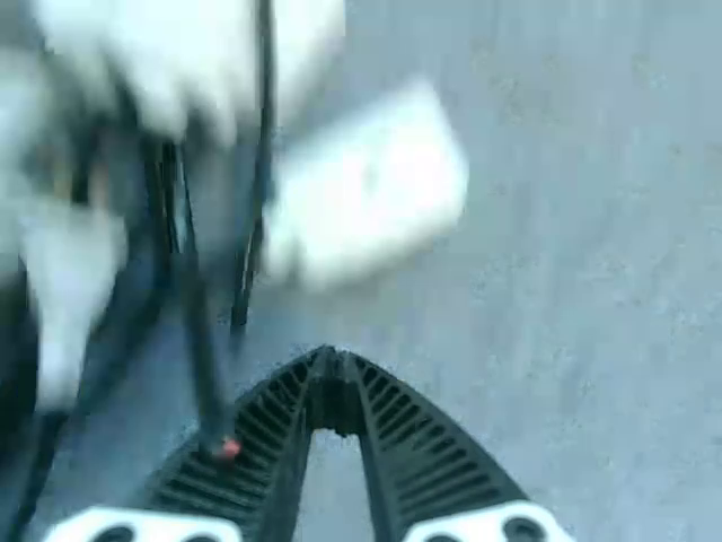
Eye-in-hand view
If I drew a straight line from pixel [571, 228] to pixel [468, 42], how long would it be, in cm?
~10.1 cm
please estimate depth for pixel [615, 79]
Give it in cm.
About 25.1 cm.
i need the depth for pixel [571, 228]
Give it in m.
The depth is 0.217 m.
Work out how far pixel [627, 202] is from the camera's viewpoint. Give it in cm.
22.7 cm.
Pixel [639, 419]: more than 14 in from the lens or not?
no
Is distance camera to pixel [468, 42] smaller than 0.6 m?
yes
